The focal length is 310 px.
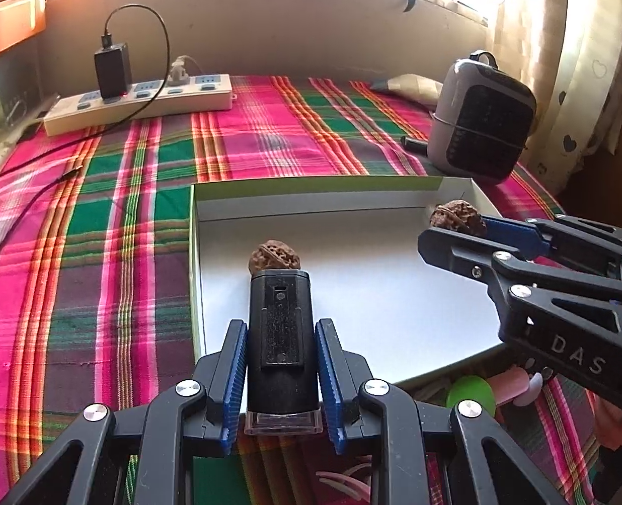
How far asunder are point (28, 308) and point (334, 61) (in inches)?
23.69

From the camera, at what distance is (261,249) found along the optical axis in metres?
0.178

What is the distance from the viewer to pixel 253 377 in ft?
0.341

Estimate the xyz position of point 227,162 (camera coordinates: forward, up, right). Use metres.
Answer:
(0.267, 0.082, -0.075)

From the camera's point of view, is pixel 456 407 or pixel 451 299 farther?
pixel 451 299

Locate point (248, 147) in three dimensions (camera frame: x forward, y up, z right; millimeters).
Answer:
(290, 104, -60)

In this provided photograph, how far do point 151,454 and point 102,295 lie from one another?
151mm

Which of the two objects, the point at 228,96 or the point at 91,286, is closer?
the point at 91,286

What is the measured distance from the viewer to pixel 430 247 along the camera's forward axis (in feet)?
0.487

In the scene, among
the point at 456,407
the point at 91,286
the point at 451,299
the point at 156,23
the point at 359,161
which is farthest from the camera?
the point at 156,23

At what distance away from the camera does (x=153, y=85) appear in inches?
12.84

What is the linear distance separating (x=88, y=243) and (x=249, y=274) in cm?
12.5

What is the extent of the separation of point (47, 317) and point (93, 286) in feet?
0.132

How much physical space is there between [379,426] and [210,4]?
581 millimetres

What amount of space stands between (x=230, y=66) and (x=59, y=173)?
36.8 centimetres

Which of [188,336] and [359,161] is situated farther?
[359,161]

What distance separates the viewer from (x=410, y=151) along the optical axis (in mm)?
346

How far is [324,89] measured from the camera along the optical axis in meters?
0.440

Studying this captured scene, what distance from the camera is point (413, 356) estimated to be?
6.91 inches

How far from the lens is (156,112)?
31.3 cm

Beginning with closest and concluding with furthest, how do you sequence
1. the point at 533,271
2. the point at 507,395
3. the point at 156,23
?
1. the point at 533,271
2. the point at 507,395
3. the point at 156,23

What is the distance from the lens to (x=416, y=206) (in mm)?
263

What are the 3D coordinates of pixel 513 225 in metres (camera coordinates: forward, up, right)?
(0.137, 0.014, 0.106)
